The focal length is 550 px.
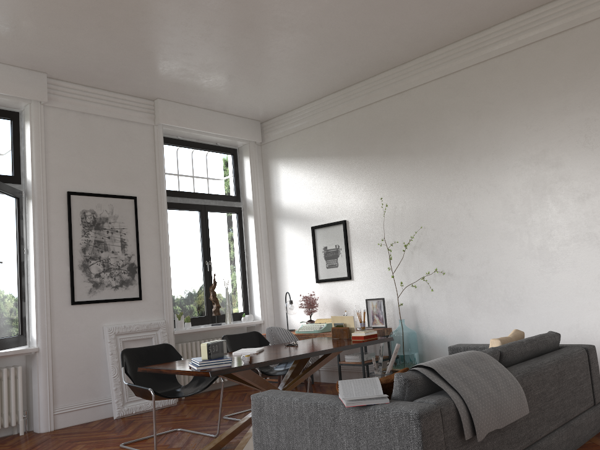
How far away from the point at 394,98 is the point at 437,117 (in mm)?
699

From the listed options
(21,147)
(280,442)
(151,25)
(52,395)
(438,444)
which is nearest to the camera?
(438,444)

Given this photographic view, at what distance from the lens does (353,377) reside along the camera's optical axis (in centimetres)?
729

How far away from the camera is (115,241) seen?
6.74 metres

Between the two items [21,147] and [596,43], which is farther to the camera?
[21,147]

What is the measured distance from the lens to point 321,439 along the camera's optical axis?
117 inches

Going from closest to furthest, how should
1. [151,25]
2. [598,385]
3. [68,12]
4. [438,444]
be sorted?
1. [438,444]
2. [598,385]
3. [68,12]
4. [151,25]

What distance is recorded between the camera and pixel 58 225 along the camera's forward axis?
6.29m

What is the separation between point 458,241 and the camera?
631 cm

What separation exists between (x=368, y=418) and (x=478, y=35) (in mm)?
4915

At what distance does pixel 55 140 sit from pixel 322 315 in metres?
4.12

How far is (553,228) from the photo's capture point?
5.58 metres

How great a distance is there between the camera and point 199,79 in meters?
6.86

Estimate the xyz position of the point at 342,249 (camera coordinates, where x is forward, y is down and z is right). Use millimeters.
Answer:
(7505, 339, 580)

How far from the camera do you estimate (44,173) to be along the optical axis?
20.5ft

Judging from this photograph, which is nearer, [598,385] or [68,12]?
[598,385]

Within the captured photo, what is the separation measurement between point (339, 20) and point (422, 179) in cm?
214

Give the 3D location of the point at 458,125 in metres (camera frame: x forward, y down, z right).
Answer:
(6.37, -1.14, 1.83)

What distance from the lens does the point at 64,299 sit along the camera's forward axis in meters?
6.20

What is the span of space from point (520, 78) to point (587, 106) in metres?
0.78

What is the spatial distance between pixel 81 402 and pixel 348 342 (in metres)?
3.22

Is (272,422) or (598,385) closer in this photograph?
(272,422)

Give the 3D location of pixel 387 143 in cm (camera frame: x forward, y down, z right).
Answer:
(706, -105, 112)
